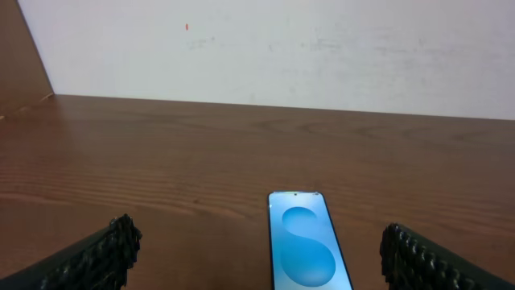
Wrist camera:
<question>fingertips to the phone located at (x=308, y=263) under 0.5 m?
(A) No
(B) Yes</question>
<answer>(B) Yes</answer>
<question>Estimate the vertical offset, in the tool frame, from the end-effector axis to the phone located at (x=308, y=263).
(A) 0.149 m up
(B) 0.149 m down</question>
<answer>(B) 0.149 m down</answer>
